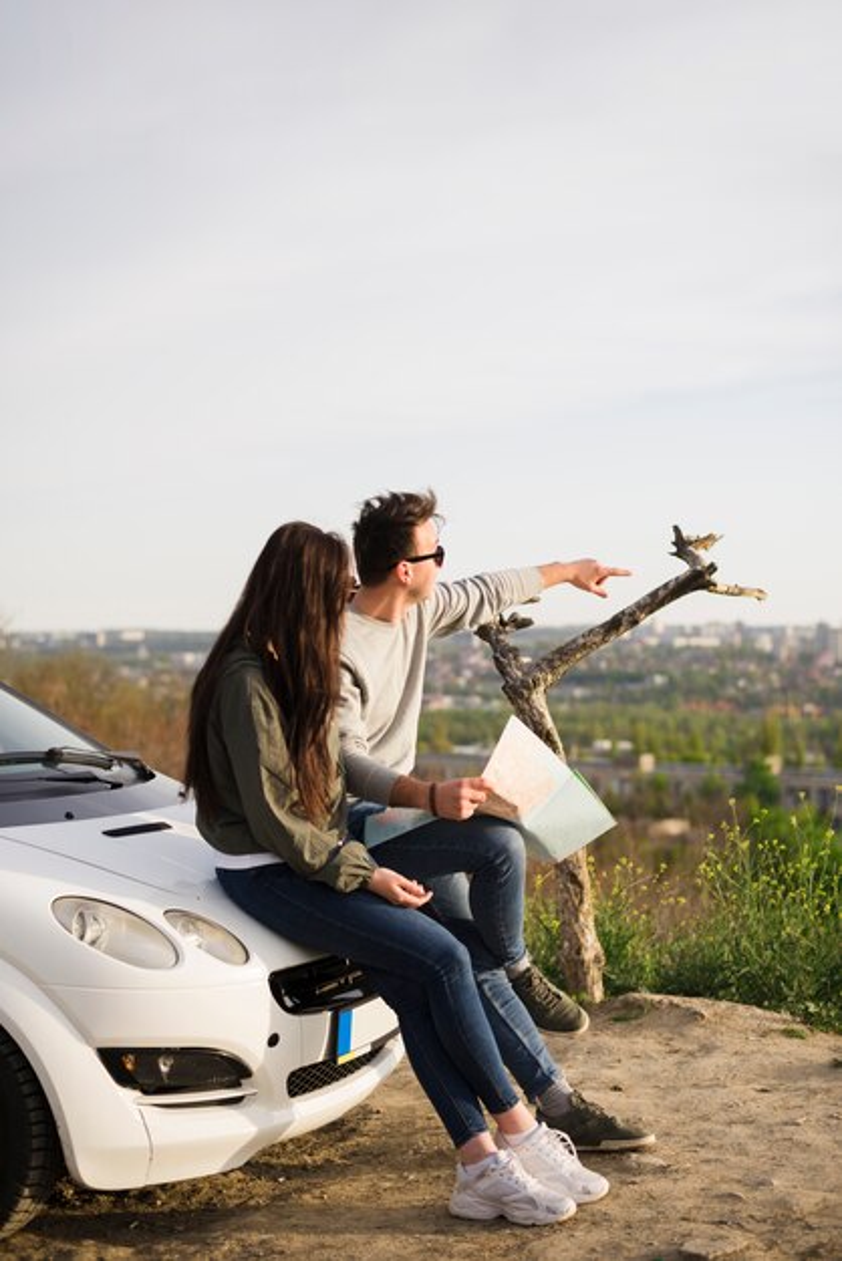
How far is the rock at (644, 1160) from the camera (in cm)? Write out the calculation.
Opposite edges: (626, 1163), (668, 1162)
Real size ≈ 12.4 cm
Apparent size = √((668 - 626)² + (1163 - 1162)²) = 42 px
Focal length ≈ 1550 px
Depth = focal length · real size / apparent size = 1550 · 12.4 / 42 = 457.6 cm
